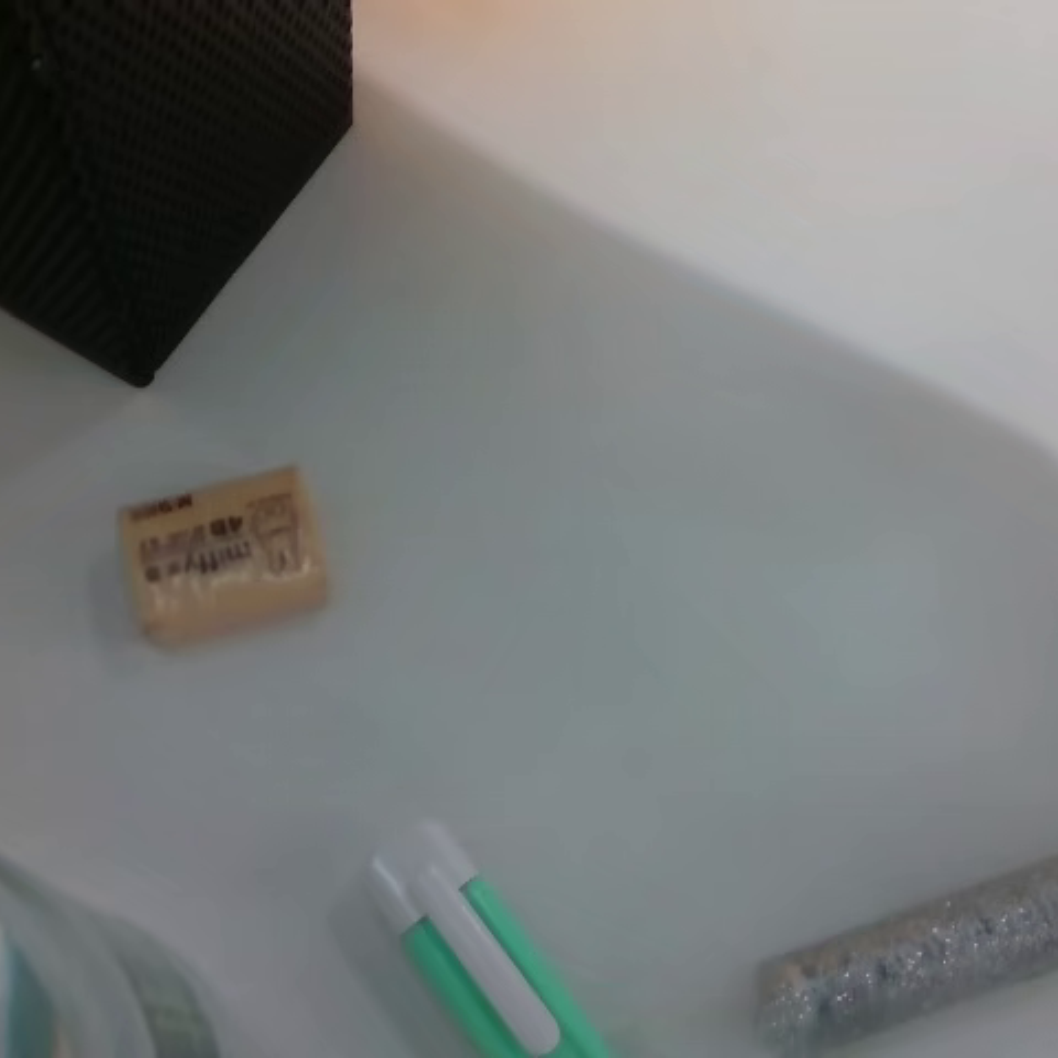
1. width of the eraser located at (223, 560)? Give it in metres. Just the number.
0.032
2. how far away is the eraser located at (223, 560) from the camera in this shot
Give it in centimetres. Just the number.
22.1
